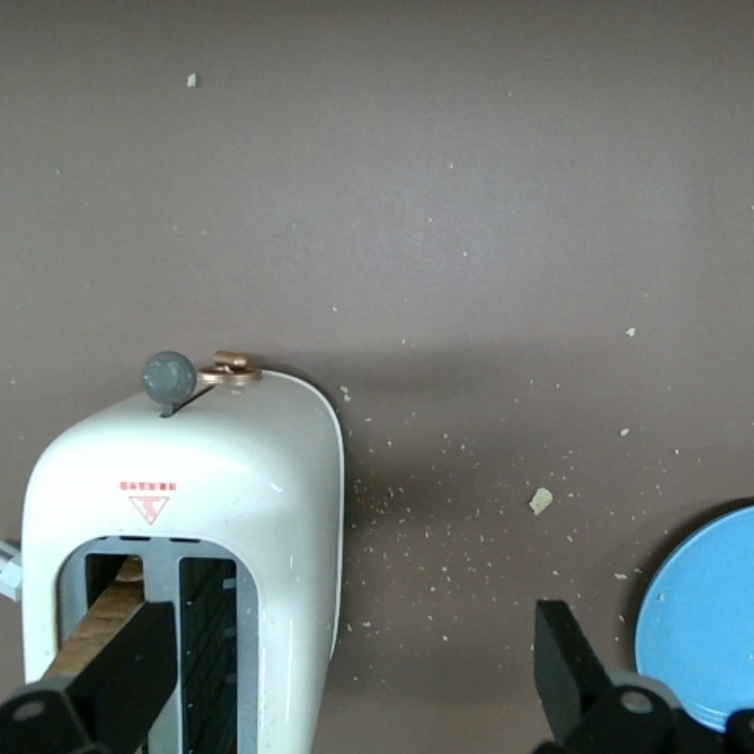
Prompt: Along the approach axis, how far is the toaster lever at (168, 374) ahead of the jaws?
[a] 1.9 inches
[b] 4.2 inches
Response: [b]

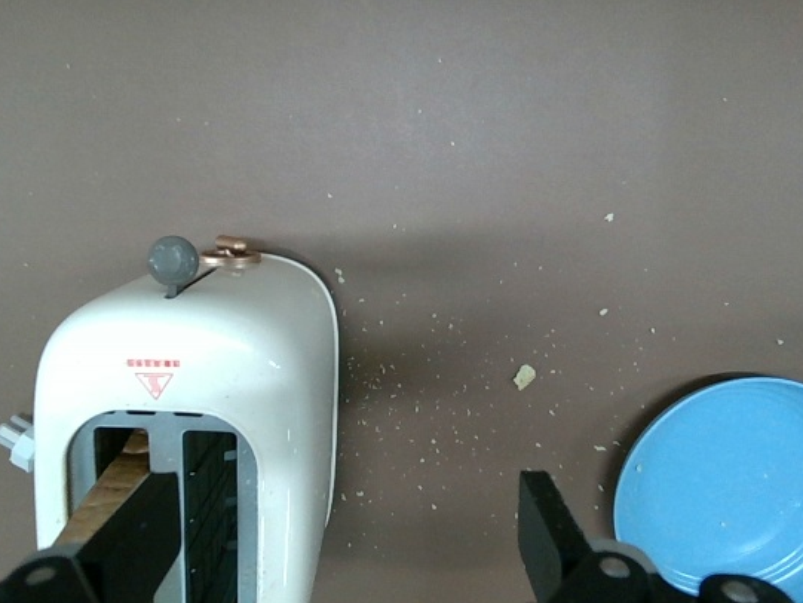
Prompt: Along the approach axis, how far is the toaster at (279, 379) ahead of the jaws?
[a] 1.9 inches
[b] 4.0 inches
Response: [b]

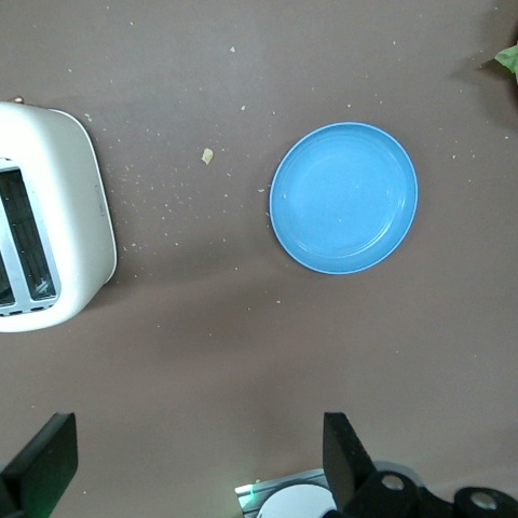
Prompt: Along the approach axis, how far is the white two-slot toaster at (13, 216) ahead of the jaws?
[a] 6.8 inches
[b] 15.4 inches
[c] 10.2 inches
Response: [c]

